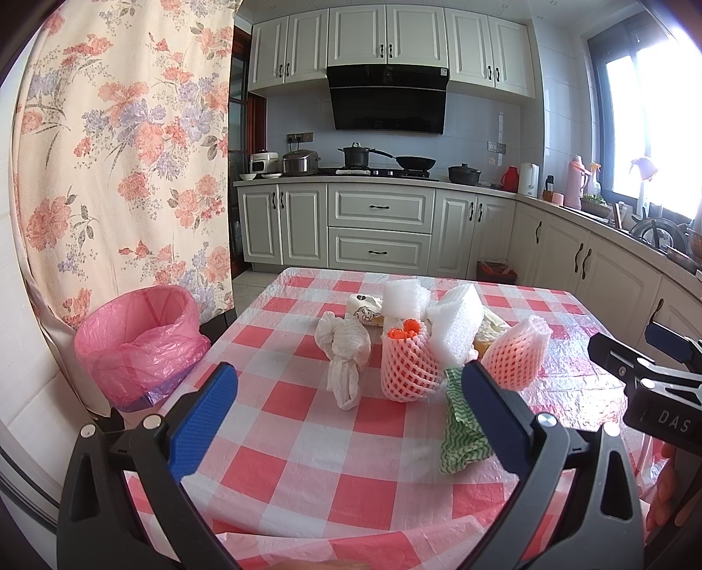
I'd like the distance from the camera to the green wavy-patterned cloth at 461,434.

Estimated at 23.8 cm.

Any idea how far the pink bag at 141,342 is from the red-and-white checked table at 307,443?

Best guess: 23.9 cm.

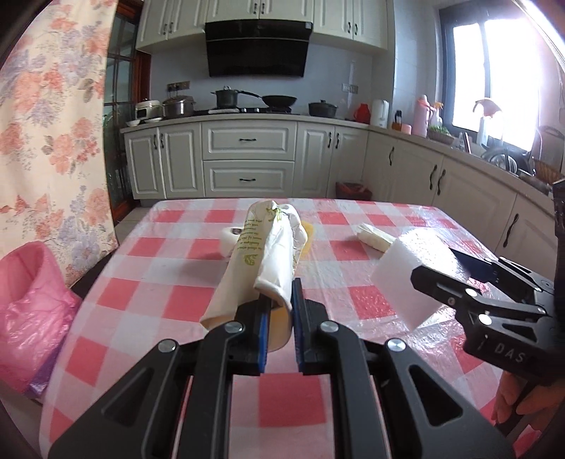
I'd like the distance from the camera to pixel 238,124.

Estimated at 148.2 cm.

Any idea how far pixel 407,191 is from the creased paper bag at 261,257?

Best guess: 126.0 cm.

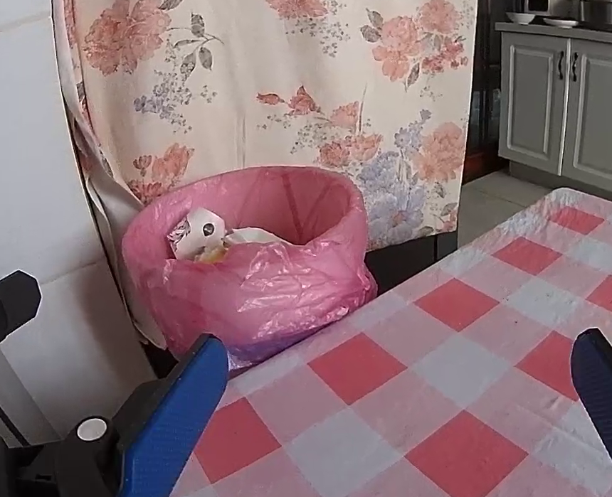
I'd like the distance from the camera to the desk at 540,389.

Estimated at 26.6 cm.

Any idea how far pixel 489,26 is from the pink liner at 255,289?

Best guess: 222.9 cm.

